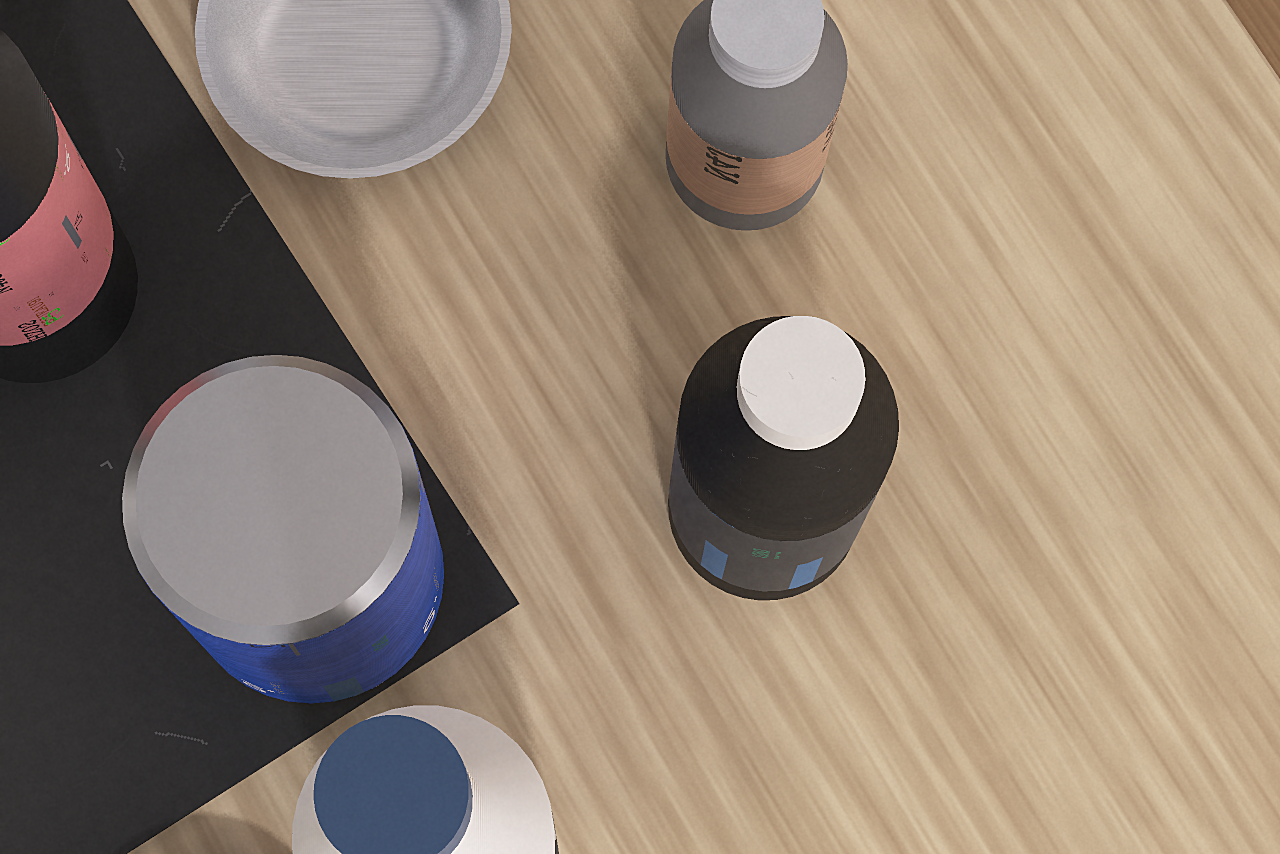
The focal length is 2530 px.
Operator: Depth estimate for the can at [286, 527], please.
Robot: 62.4 cm.
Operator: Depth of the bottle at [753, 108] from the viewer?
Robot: 68.3 cm.
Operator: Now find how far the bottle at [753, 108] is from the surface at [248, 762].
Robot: 23.3 cm.
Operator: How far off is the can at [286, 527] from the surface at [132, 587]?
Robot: 12.4 cm.
